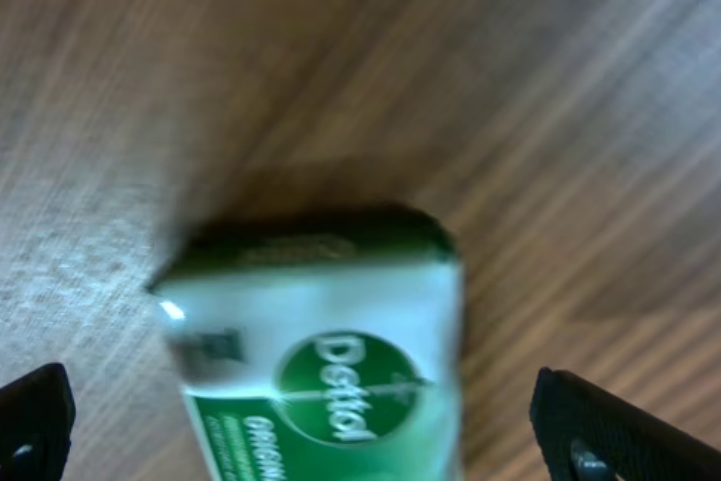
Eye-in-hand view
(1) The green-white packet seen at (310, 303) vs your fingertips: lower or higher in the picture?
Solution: higher
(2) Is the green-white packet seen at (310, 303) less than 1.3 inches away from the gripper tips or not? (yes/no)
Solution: yes
